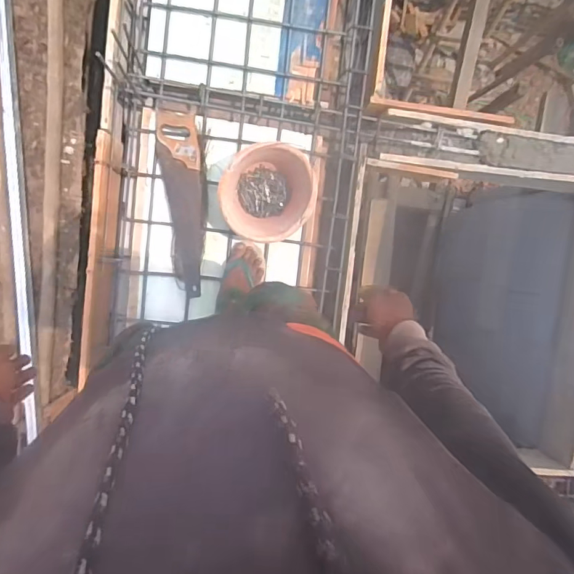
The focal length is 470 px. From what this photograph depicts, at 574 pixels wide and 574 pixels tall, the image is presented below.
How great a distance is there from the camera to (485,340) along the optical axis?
2.150 m

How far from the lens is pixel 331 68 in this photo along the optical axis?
4.908 feet

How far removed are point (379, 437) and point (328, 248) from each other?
47.74 inches

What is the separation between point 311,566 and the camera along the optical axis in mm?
185

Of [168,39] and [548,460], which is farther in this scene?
[548,460]

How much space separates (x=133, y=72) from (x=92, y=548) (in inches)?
54.86

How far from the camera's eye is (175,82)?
4.506 ft

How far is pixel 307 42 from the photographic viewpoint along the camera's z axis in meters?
1.408

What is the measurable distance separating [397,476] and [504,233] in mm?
2117

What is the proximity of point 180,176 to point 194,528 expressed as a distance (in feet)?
4.063

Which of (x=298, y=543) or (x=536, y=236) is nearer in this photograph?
(x=298, y=543)

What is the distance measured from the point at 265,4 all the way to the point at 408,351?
122.2cm

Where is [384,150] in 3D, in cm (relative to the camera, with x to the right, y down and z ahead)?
(30.9, -43.2, 147.7)

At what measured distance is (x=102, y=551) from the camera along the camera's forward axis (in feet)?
0.624

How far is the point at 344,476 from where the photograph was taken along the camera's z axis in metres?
0.231

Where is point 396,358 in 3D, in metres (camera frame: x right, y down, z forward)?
(0.146, 0.095, 0.621)

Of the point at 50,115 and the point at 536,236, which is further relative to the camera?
the point at 536,236

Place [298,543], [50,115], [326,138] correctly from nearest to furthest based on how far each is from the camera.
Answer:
1. [298,543]
2. [326,138]
3. [50,115]

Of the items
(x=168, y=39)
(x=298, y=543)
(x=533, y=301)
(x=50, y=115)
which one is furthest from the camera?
(x=533, y=301)

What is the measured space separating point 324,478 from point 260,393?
8.3 cm

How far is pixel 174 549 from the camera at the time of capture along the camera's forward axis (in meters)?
0.196

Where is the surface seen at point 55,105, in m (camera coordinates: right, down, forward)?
(-0.842, -0.661, 1.696)

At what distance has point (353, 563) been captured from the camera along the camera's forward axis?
0.616 feet
